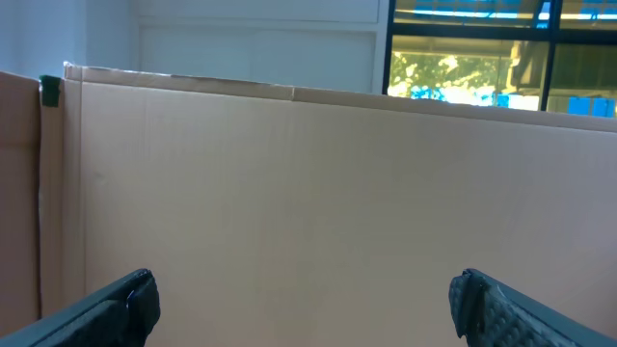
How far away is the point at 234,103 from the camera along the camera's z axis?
0.695 m

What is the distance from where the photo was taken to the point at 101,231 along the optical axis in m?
0.725

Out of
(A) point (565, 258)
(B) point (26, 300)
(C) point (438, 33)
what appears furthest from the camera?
(C) point (438, 33)

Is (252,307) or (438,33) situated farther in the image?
(438,33)

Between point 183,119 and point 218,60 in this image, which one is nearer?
point 183,119

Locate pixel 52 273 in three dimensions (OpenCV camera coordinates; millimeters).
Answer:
(-561, 216, 675)

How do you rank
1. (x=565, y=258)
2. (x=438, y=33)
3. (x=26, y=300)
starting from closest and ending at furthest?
(x=26, y=300), (x=565, y=258), (x=438, y=33)

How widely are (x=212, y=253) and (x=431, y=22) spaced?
3070 millimetres

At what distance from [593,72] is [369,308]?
3.585 meters

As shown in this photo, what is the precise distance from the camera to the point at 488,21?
2927mm

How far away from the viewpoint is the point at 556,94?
294.8 cm

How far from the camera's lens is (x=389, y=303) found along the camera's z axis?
0.735 meters

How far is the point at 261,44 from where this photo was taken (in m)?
2.983

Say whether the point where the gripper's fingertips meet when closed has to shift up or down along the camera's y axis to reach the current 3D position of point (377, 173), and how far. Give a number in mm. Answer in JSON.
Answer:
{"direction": "up", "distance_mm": 35}

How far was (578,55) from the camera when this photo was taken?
115.17 inches

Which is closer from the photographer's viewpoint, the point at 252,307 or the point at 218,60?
the point at 252,307

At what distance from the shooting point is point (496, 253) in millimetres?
714

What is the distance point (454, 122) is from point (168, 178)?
0.654 m

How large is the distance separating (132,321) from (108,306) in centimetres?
1.4

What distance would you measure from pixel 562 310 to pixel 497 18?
10.079ft

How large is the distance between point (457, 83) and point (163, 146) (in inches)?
117.19

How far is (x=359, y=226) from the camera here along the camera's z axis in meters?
0.717

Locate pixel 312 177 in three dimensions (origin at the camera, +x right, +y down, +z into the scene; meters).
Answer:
(0.007, 0.007, 0.708)

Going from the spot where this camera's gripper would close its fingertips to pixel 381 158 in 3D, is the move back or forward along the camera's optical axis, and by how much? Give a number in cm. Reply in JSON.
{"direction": "forward", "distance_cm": 60.4}

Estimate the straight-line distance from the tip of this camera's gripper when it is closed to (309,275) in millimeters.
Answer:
669

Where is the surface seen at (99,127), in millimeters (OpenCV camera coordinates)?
(-473, -106, 700)

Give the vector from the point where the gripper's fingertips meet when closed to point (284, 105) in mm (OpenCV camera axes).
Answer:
(-54, -186, 598)
